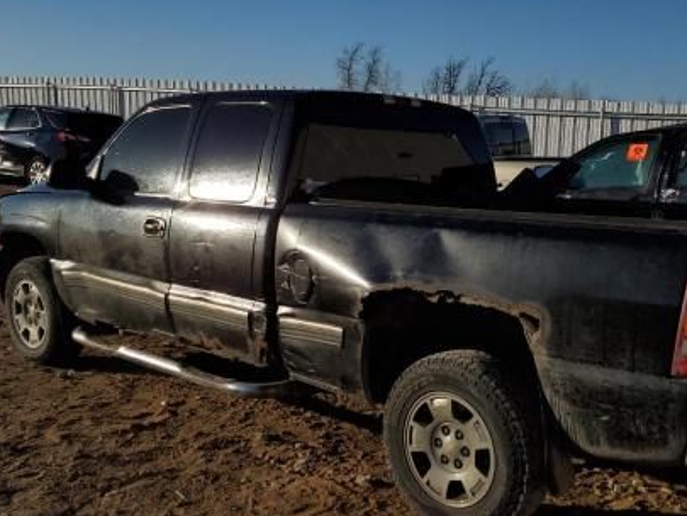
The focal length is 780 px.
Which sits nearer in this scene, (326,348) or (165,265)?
(326,348)

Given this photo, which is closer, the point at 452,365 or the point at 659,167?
the point at 452,365

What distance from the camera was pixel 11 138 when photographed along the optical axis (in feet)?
52.9

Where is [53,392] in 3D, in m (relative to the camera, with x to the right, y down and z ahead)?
(-1.80, 0.85, 5.05)

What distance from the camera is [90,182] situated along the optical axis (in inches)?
194

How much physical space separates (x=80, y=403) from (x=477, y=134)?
2.92 metres

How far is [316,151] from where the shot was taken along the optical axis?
4.08m

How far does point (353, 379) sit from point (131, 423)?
5.34 ft

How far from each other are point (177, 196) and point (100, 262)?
801 millimetres

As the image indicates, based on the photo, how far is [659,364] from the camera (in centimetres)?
257

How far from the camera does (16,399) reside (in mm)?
4908

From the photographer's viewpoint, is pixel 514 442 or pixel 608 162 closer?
pixel 514 442

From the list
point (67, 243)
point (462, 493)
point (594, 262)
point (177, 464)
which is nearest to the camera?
point (594, 262)

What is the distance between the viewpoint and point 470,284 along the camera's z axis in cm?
302

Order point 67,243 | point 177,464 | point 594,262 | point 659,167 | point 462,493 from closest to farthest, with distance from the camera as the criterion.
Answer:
point 594,262 < point 462,493 < point 177,464 < point 67,243 < point 659,167

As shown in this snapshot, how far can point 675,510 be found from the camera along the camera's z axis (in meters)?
3.39

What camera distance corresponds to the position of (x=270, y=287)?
3837mm

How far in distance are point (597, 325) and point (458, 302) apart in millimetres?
612

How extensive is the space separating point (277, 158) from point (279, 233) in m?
0.42

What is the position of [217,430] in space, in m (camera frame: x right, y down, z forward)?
(-0.70, 0.97, 4.42)

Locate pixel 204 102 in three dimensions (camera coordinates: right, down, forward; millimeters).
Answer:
(-778, -873, 4586)

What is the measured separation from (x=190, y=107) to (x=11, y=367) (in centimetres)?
231

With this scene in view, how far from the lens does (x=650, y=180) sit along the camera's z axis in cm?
676
